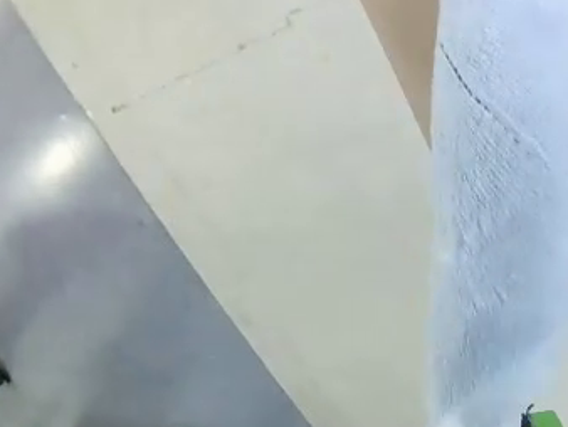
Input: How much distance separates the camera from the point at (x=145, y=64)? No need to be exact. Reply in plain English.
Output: 1.4m or so.
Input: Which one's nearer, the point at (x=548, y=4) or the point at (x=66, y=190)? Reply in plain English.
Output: The point at (x=548, y=4).
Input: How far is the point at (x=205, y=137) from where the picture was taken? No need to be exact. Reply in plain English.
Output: Somewhere near 1.5m.
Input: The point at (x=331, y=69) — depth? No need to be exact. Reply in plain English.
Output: Close to 1.2m.
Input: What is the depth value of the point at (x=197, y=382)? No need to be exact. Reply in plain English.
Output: The point at (x=197, y=382) sits about 2.2m away.
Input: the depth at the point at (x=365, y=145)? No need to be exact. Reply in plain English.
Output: Its depth is about 1.3m.
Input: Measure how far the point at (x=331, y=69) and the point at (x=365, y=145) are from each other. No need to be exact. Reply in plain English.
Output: Around 0.2m.
